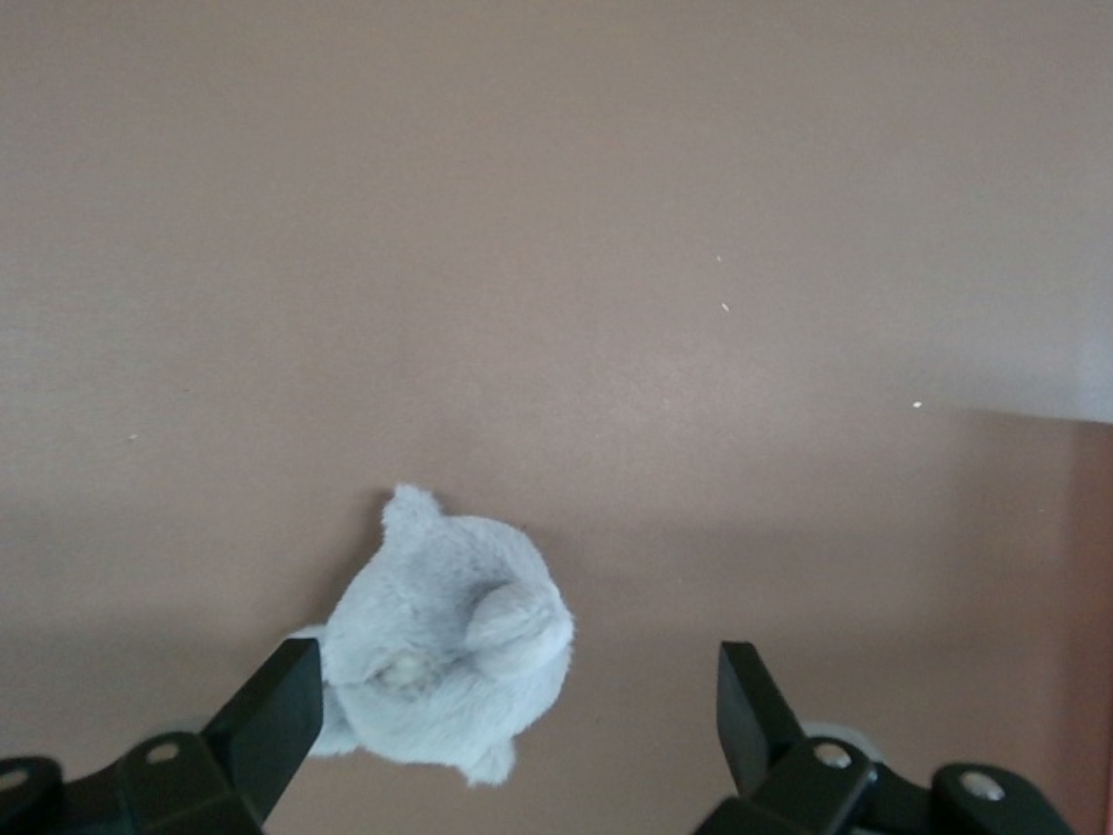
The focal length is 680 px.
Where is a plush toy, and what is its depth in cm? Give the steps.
Position in the image: (446, 642)
Endpoints: (388, 757), (488, 520)
Span in the image = √((488 - 388)² + (757 - 520)²) = 257 px
Real span ≈ 8.8 cm
Distance from the camera = focal length × real span / span in the image = 680 × 8.8 / 257 = 23.3 cm
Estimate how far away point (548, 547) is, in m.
0.303
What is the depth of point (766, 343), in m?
0.347
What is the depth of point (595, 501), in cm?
31.2
